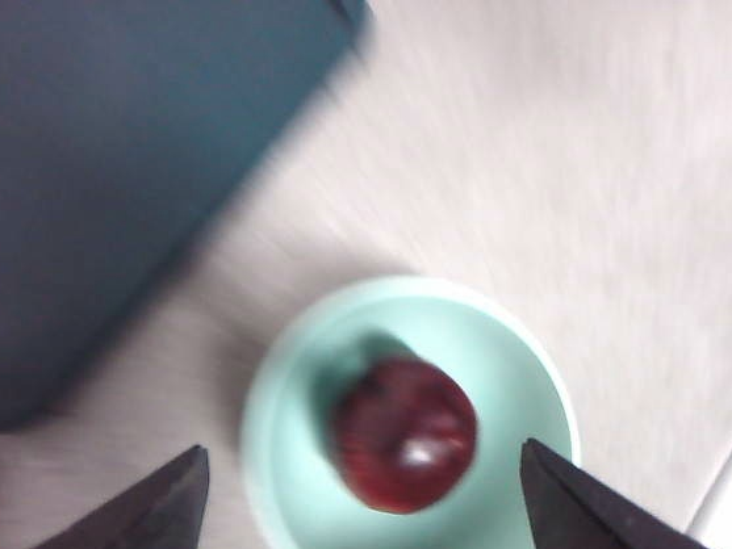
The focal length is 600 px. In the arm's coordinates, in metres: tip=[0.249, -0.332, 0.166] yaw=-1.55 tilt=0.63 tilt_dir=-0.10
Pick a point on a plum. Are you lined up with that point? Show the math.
Plum: pixel (405, 420)
Where the gripper would land if lowered straight down: (348, 468)
Offset right in the picture: about 0.019 m
Offset up in the picture: about 0.017 m
Picture right, in the arm's axes = (cos(yaw), sin(yaw)) = (cos(-1.55), sin(-1.55)) = (0.021, -1.000)
Picture up, in the arm's axes = (-sin(yaw), cos(yaw)) = (1.000, 0.021)
Move = offset right * picture right + offset up * picture up = 0.019 * (0.021, -1.000) + 0.017 * (1.000, 0.021) = (0.017, -0.019) m
New position = tip + move = (0.249, -0.332) + (0.017, -0.019) = (0.266, -0.351) m
Distance to move = sqrt(0.017^2 + (-0.019)^2) = 0.025 m
Lined up (within 0.02 m)? 0.025 >= 0.02, so no
